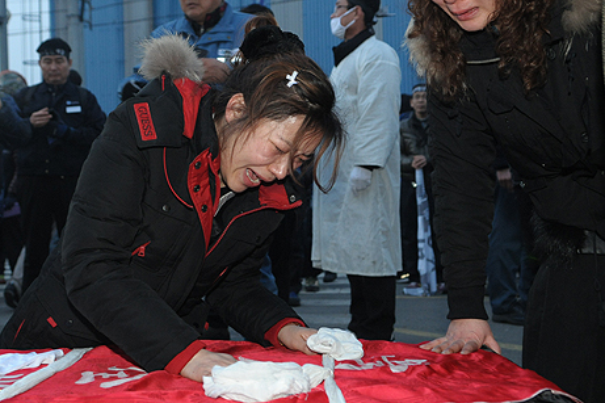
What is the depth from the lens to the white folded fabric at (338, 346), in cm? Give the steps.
Edges: (306, 340), (364, 353)
Physical size parallel to the image plane: about 16.1 cm
Size in the image = sqrt((364 - 306)^2 + (353 - 340)^2) = 59 px
Focal length: about 720 px
Distance from the camera = focal length * physical size / size in the image = 720 * 16.1 / 59 = 196.5 cm
